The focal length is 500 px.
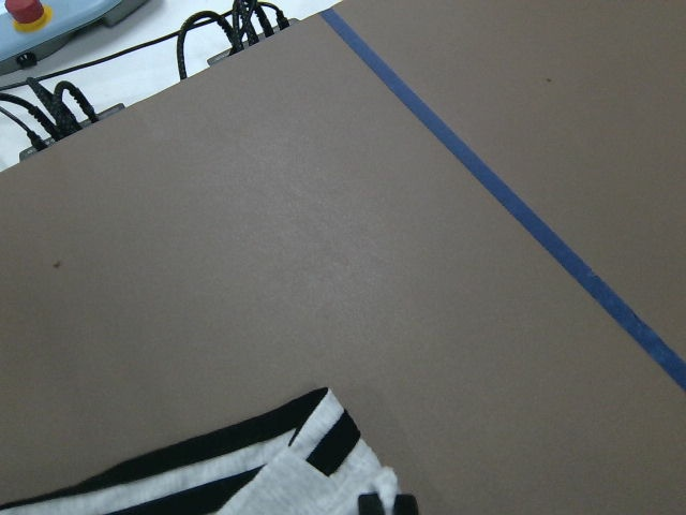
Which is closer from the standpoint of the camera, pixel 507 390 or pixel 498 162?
pixel 507 390

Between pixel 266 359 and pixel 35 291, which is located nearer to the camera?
pixel 266 359

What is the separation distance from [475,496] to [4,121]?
1.587 ft

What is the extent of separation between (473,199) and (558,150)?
6.0 centimetres

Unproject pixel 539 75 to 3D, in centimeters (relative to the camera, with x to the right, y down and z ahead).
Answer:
(12.0, -11.1, 30.5)

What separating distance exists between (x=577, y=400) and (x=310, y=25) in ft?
0.916

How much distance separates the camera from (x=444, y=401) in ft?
0.716

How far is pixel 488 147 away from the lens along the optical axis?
0.923 feet

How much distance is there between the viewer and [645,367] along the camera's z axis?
0.221 meters

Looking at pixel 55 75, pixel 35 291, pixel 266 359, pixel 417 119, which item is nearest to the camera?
pixel 266 359

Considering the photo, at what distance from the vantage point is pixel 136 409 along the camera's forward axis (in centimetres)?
22.2

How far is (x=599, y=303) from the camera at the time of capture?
0.775ft

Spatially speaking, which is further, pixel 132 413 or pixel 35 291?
pixel 35 291

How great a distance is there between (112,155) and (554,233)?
0.252 metres

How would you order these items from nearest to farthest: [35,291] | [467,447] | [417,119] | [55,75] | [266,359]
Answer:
[467,447], [266,359], [35,291], [417,119], [55,75]

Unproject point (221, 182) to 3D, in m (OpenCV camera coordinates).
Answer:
(-0.069, -0.041, 0.278)

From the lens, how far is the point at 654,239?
0.820 feet

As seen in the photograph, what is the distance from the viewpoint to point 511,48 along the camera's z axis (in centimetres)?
31.7

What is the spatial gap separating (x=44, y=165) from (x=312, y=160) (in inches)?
6.20

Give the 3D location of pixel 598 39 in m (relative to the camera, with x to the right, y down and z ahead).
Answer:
(0.163, -0.139, 0.317)

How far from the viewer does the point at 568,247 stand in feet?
0.822

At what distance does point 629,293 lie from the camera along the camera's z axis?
0.779 ft

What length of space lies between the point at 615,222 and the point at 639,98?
0.301ft
